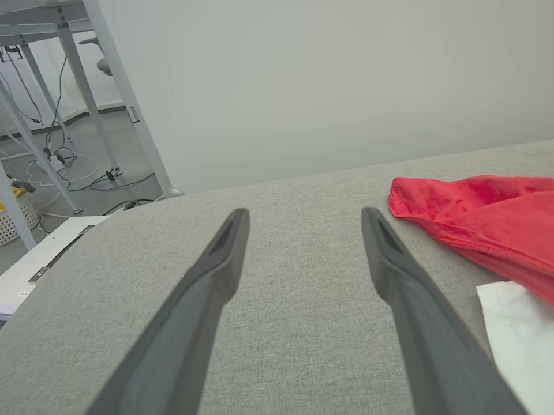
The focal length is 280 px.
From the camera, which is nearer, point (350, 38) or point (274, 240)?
point (274, 240)

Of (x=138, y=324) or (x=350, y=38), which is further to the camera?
(x=350, y=38)

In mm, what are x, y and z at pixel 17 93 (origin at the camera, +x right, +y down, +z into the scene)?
(-2069, -912, 2236)

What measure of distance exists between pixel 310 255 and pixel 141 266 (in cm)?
19.3

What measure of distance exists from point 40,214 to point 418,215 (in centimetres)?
157.8

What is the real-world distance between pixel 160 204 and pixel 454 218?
410mm

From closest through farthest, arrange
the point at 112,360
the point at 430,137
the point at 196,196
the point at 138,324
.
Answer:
the point at 112,360, the point at 138,324, the point at 196,196, the point at 430,137

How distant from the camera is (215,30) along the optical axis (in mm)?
524

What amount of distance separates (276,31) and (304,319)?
0.519 metres

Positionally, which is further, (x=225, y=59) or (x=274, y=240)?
(x=225, y=59)

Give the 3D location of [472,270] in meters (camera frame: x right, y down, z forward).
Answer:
(0.171, 0.055, 0.235)

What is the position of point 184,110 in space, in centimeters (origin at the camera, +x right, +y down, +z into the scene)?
(-20.0, -21.4, 61.9)

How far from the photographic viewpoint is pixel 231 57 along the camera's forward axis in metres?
0.552

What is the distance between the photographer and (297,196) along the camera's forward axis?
38.7cm

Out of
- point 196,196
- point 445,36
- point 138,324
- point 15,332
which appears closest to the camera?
point 138,324

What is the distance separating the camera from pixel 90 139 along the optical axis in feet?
7.254

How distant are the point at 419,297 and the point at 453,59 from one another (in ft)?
2.164

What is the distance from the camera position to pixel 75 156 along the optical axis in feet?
6.235

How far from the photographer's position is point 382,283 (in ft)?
0.272

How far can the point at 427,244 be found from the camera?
26.8 cm

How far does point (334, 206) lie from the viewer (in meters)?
0.349

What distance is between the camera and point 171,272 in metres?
0.307

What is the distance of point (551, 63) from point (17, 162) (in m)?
2.820
